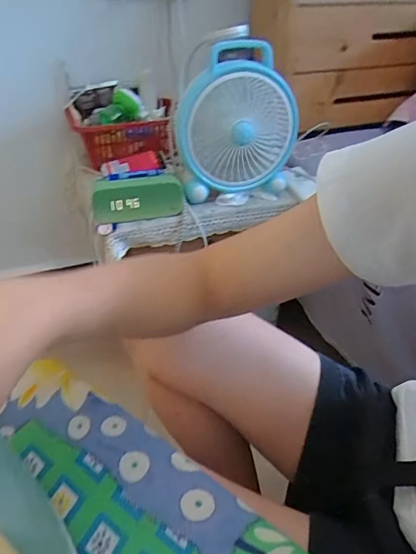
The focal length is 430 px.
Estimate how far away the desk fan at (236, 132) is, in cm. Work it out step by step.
Edge pixels: (241, 38), (241, 196)
True size ~ 27.0 cm
Apparent size = 196 - 38 = 158 px
Depth = focal length * true size / apparent size = 430 * 27.0 / 158 = 73.5 cm
